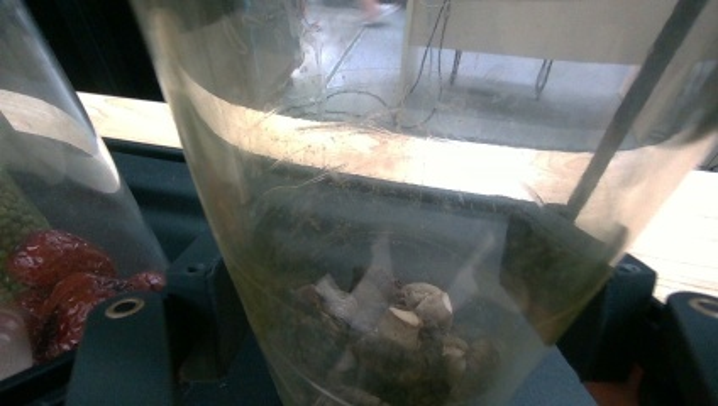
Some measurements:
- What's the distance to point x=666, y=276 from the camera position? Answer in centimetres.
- 18.6 cm
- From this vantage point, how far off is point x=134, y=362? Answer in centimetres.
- 4.9 cm
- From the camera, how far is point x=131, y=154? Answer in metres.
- 0.242 m
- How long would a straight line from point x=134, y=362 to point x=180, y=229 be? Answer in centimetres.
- 15.8 cm
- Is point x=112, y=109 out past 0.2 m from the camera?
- Yep
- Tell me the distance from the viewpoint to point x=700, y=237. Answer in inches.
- 8.1 in
